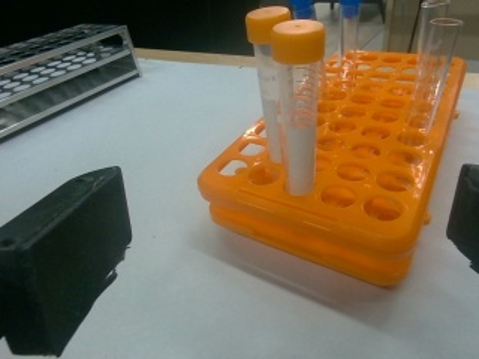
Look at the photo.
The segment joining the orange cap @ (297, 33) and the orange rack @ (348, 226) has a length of 9 cm.
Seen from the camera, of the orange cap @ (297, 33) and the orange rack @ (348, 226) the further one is the orange rack.
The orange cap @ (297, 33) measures 2 cm across.
